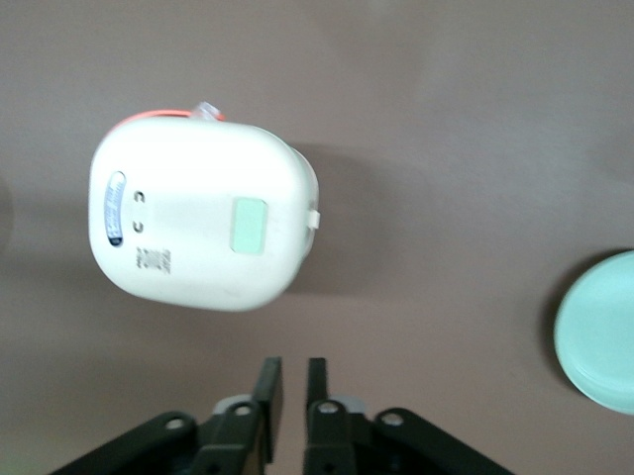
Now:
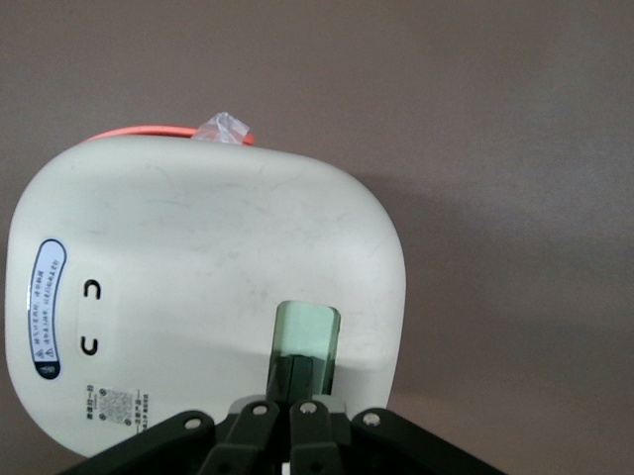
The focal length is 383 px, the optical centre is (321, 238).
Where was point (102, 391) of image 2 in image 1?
[145, 251]
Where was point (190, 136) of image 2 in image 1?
[187, 116]
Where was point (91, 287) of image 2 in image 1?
[139, 195]
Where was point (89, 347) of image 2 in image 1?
[138, 228]
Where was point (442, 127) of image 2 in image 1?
[355, 109]
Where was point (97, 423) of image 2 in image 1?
[143, 269]
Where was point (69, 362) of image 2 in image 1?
[127, 236]
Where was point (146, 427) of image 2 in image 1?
[169, 270]
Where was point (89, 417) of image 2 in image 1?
[138, 266]
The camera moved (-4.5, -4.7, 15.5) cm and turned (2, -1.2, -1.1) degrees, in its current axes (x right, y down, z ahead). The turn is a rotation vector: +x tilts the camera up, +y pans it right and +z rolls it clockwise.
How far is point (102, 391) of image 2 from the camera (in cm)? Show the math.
Same point in image 1: (145, 251)
Lens distortion: small
With the camera's turn undone = (145, 251) rotated by (-2, 1.2, 1.1) degrees = (154, 261)
Parallax in y = 261 - 391 = -130 px
Pixels from centre = 261 - 238 = 23 px
Depth = (focal length · move down - pixels from centre · move ahead) / parallax = (383 · (-4.7) - 23 · 15.5) / (-130) = (-1800.1 - 356.5) / (-130) = -2156.6 / (-130) = 16.6 cm
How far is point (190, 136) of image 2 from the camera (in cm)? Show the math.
Same point in image 1: (187, 116)
Lens distortion: small
With the camera's turn undone = (187, 116) rotated by (-2, 1.2, 1.1) degrees = (199, 129)
Parallax in x = 199 - 190 = 9 px, too small to triangulate
Estimated depth ≈ 17.9 cm
